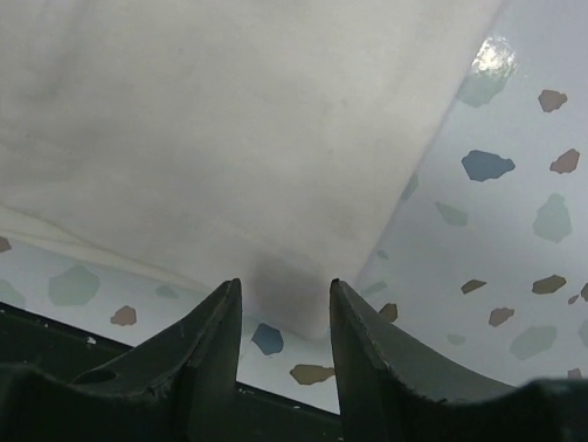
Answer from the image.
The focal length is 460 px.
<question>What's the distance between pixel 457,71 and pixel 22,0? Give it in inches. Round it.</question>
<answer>~5 inches</answer>
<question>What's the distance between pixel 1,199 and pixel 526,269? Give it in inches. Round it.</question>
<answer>~8 inches</answer>
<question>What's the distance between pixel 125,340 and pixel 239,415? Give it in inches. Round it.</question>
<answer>~2 inches</answer>
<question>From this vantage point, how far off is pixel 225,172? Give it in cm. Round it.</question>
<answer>~16 centimetres</answer>
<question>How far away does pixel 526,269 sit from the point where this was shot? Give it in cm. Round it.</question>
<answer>~18 centimetres</answer>
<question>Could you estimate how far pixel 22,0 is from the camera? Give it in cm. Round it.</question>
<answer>~14 centimetres</answer>
